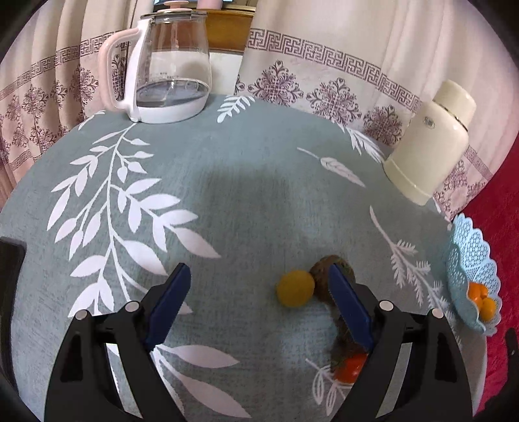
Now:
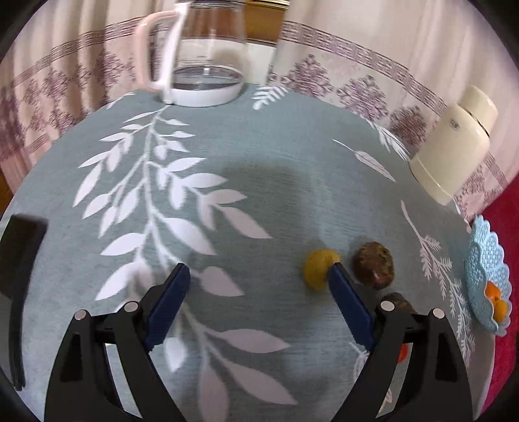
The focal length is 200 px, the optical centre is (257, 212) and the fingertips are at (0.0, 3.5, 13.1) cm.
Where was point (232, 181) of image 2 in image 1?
[187, 201]
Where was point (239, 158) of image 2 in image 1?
[197, 176]
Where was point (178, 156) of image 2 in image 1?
[137, 178]
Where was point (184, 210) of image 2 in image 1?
[139, 233]
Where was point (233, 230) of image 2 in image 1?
[185, 250]
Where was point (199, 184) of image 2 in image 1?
[155, 206]
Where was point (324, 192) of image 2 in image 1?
[283, 206]
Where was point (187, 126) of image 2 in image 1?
[149, 145]
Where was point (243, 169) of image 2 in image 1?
[200, 187]
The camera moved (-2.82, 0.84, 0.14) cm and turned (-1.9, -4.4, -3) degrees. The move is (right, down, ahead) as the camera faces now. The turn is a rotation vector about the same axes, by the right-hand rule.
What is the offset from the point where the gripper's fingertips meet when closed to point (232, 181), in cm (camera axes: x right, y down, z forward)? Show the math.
Match in image 1: (187, 201)
Lens distortion: too large to triangulate
Estimated depth ≈ 17.8 cm
Right of the camera = (x - centre x) * depth / focal length = (232 - 257) * 17.8 / 200 = -2.2 cm
Down from the camera = (y - centre y) * depth / focal length = (181 - 212) * 17.8 / 200 = -2.8 cm
Offset = (right, down, depth) - fingertips = (-2.2, -2.8, 17.8) - (0.0, 3.5, 13.1) = (-2.2, -6.3, 4.7) cm
Would closing now pinch that exact spot? no
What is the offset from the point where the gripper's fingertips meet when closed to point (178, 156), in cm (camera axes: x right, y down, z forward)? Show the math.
Match in image 1: (137, 178)
Lens distortion: too large to triangulate
Estimated depth ≈ 18.5 cm
Right of the camera ≈ -8.0 cm
Down from the camera ≈ -5.6 cm
Offset = (right, down, depth) - fingertips = (-8.0, -5.6, 18.5) - (0.0, 3.5, 13.1) = (-8.0, -9.1, 5.4) cm
Would closing now pinch that exact spot? no
